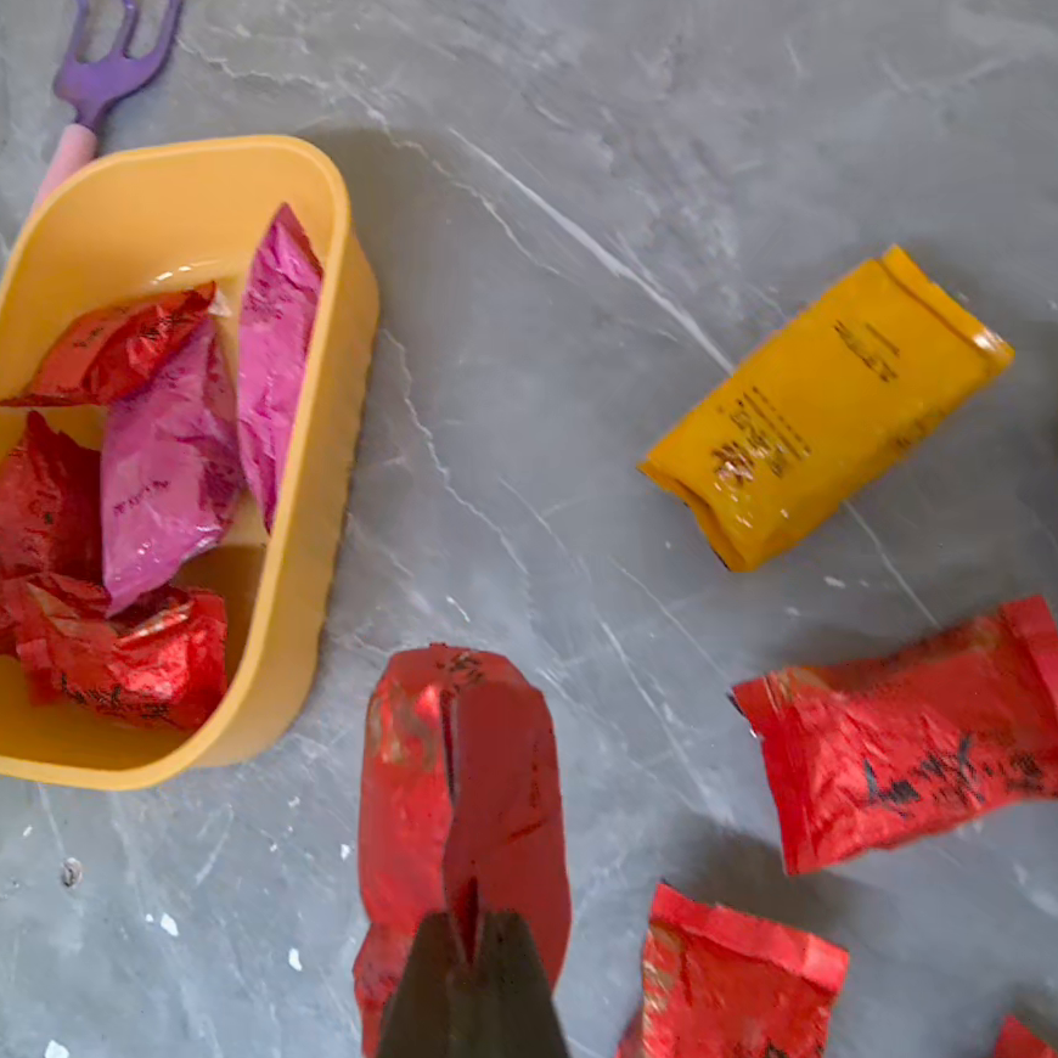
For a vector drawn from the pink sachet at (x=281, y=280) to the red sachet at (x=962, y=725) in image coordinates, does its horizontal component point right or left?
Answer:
right
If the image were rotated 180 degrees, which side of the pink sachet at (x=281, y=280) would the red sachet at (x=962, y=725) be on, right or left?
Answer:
left
